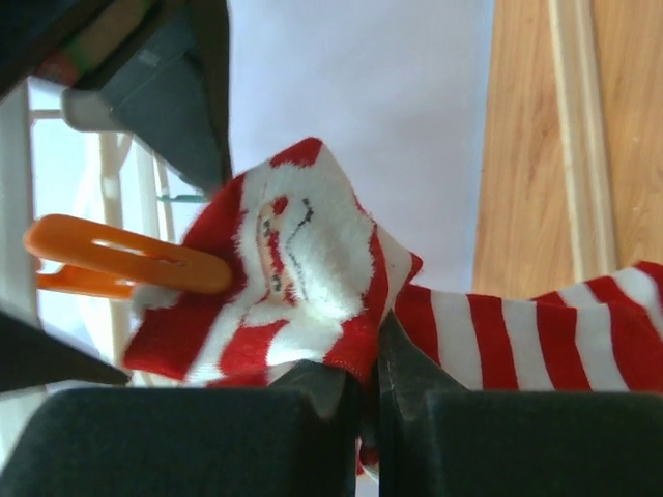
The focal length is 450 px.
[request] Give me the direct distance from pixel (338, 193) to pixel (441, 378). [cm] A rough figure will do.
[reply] 6cm
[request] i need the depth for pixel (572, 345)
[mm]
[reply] 145mm
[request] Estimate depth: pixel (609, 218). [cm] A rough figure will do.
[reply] 43cm
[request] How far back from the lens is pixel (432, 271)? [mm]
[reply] 738mm
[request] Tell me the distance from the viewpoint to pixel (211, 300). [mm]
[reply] 133mm
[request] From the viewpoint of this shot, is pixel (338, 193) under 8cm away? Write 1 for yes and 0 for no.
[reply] 0
